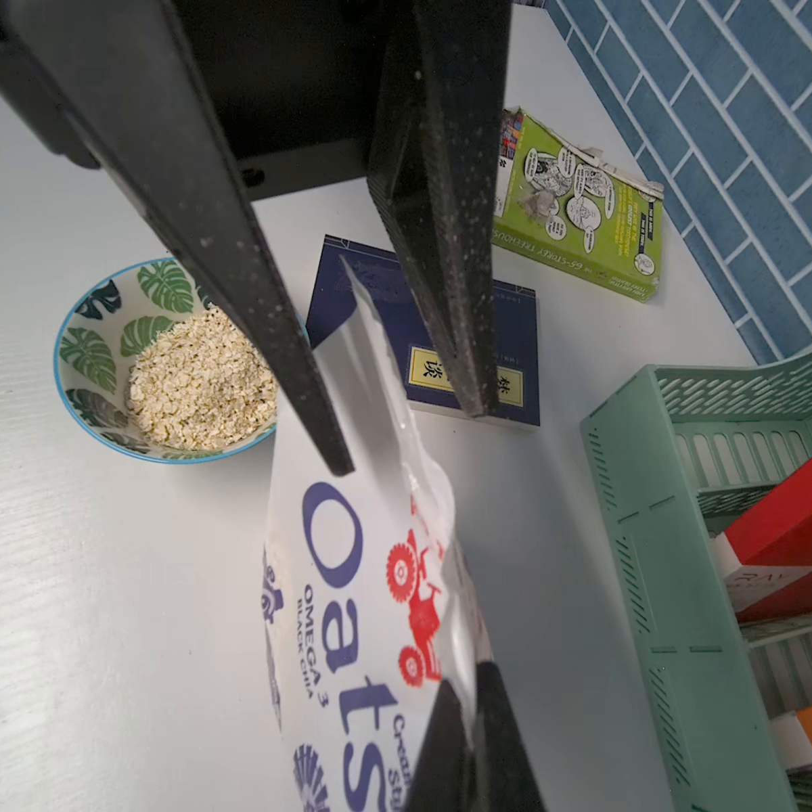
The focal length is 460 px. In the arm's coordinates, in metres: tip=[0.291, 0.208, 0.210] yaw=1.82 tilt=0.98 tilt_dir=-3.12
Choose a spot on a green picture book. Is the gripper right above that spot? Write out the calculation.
Green picture book: pixel (576, 210)
Spot straight below the gripper: (351, 677)
Offset right in the picture: about 0.169 m
Offset up in the picture: about 0.380 m
Picture right, in the arm's axes = (cos(yaw), sin(yaw)) = (cos(1.82), sin(1.82)) = (-0.247, 0.969)
Picture up, in the arm's axes = (-sin(yaw), cos(yaw)) = (-0.969, -0.247)
Move = offset right * picture right + offset up * picture up = 0.169 * (-0.247, 0.969) + 0.380 * (-0.969, -0.247) = (-0.410, 0.070) m
Goal = tip + move = (0.291, 0.208) + (-0.410, 0.070) = (-0.119, 0.278) m
Distance to move = sqrt((-0.410)^2 + 0.070^2) = 0.416 m
Lined up (within 0.02 m)? 0.416 >= 0.02, so no
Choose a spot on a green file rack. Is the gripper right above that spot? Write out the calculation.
Green file rack: pixel (683, 528)
Spot straight below the gripper: (351, 677)
Offset right in the picture: about 0.178 m
Offset up in the picture: about 0.076 m
Picture right, in the arm's axes = (cos(yaw), sin(yaw)) = (cos(1.82), sin(1.82)) = (-0.247, 0.969)
Picture up, in the arm's axes = (-sin(yaw), cos(yaw)) = (-0.969, -0.247)
Move = offset right * picture right + offset up * picture up = 0.178 * (-0.247, 0.969) + 0.076 * (-0.969, -0.247) = (-0.118, 0.154) m
Goal = tip + move = (0.291, 0.208) + (-0.118, 0.154) = (0.173, 0.362) m
Distance to move = sqrt((-0.118)^2 + 0.154^2) = 0.194 m
Lined up (within 0.02 m)? 0.194 >= 0.02, so no
